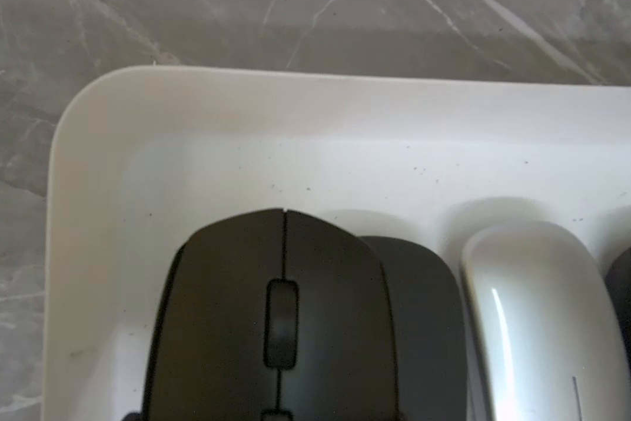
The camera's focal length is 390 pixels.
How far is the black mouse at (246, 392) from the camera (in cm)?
8.5
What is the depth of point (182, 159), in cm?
15.9
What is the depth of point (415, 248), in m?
0.150
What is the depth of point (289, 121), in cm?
15.2
